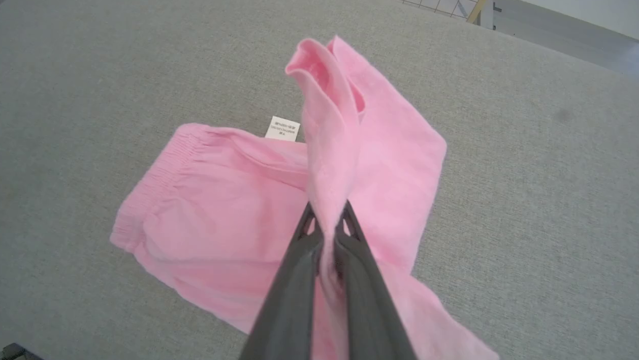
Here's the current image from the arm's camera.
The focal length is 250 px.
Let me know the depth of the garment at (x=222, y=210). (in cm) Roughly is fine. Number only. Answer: 18
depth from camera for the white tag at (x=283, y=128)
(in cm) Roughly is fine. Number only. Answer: 23
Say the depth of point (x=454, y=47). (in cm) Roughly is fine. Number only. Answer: 28
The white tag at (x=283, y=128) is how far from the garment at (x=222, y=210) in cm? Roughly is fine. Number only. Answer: 9
